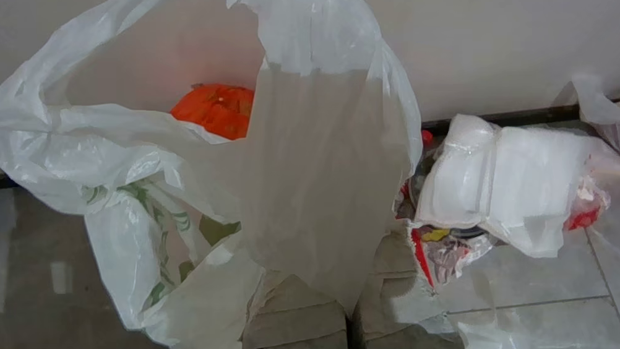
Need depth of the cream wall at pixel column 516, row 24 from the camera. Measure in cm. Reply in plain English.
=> 60.2 cm from the camera.
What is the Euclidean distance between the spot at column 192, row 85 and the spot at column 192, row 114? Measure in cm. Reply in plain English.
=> Roughly 9.3 cm.
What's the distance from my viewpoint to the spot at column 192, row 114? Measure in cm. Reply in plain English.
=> About 56.2 cm from the camera.
